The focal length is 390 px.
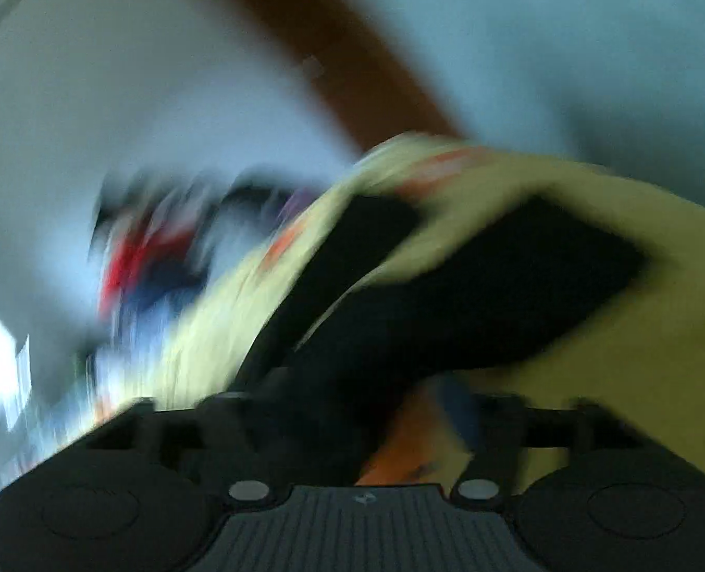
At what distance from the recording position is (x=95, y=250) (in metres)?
2.09

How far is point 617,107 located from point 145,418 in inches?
27.92

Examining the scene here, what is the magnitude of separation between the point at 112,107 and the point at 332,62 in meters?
1.55

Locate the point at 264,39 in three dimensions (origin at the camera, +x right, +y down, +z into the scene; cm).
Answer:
(-58.0, -159.3, 210.9)

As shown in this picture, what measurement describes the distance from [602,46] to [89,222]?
305.0cm

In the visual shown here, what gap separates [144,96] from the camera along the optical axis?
2136 mm

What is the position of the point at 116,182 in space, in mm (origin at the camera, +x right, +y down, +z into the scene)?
(-1672, -729, 2324)

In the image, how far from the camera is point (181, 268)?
1.98m

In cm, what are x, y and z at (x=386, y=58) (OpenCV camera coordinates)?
(21.1, -150.0, 224.2)

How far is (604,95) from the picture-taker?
1.615 feet

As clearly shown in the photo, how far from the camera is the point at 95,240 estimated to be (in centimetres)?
201.1

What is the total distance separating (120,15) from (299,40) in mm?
1349

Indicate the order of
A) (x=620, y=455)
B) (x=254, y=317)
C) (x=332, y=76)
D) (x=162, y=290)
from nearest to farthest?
(x=620, y=455) → (x=254, y=317) → (x=162, y=290) → (x=332, y=76)

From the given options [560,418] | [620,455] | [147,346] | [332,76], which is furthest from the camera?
[332,76]

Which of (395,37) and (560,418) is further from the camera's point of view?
(395,37)

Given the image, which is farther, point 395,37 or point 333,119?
point 333,119

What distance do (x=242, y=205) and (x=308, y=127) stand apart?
0.67 m

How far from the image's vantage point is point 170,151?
2.32 meters

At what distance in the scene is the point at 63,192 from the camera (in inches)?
89.00

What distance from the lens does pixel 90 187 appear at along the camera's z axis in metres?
2.29

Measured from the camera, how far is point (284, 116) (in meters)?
2.34

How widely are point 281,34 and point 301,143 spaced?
768mm
